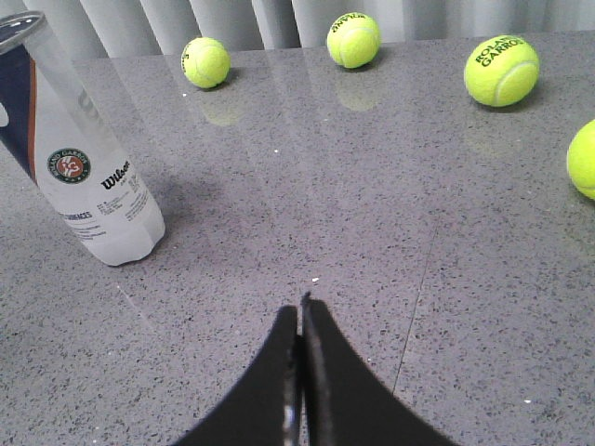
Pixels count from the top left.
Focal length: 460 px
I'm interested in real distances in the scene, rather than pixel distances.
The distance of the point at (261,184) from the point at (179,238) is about 0.10 m.
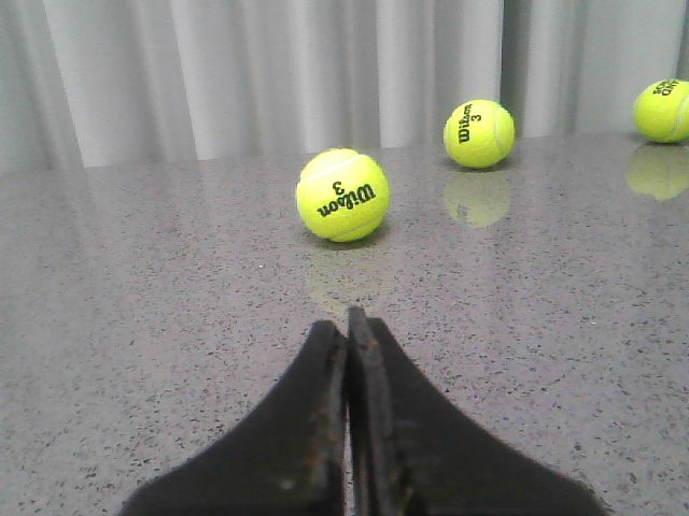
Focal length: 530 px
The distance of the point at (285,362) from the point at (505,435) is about 0.11 m.
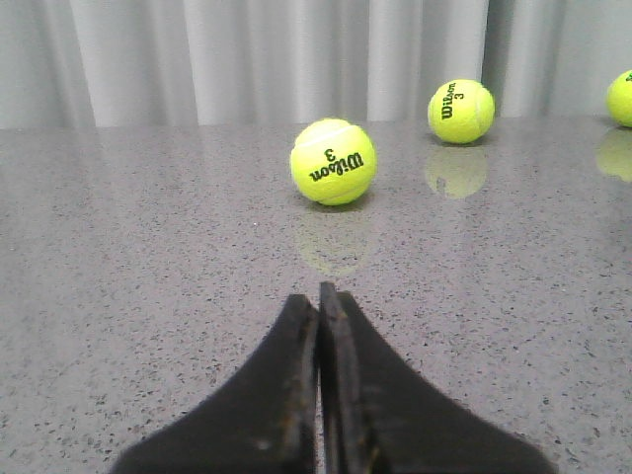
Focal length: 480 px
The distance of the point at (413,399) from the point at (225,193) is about 0.36 m.
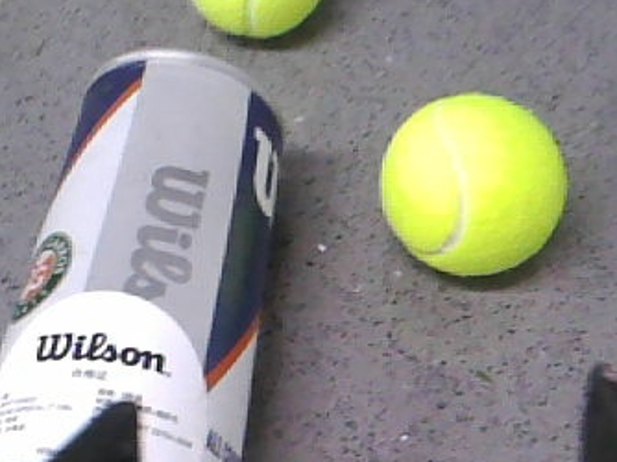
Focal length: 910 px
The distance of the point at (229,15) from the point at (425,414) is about 0.20 m.
